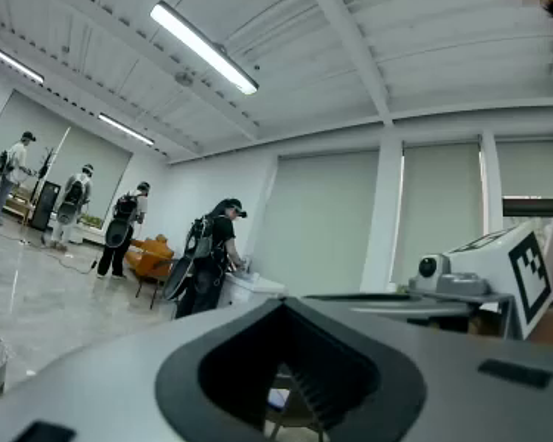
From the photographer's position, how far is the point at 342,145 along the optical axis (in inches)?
104.00

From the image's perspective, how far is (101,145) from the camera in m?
4.488

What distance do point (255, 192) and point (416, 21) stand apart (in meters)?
2.829

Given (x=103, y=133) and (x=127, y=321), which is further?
(x=103, y=133)

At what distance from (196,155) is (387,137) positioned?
3891 millimetres

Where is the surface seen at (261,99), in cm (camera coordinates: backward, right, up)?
(-263.5, -19.7, 158.8)

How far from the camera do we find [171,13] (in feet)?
3.973

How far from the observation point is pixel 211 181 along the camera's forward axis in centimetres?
420.6

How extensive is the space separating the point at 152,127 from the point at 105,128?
184.9 cm

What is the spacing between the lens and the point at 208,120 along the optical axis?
3467mm

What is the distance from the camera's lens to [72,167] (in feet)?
13.634

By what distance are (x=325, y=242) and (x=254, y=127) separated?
6.755 feet

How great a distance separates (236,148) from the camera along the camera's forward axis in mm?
3768

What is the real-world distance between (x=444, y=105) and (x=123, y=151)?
6460 millimetres

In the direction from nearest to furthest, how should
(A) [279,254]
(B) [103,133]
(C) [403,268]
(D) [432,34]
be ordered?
1. (D) [432,34]
2. (C) [403,268]
3. (A) [279,254]
4. (B) [103,133]

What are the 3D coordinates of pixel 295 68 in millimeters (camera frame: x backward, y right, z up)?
(-1990, 201, 1589)

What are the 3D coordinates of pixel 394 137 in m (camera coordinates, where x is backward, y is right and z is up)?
(-2.191, 1.324, 0.905)

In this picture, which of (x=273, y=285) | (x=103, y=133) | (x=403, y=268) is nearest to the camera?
(x=403, y=268)

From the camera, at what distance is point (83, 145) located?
419.6cm

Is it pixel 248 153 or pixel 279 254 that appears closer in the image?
pixel 279 254

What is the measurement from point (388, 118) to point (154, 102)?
11.977 ft

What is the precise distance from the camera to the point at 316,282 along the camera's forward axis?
2.519 metres

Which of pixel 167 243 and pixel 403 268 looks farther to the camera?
pixel 167 243
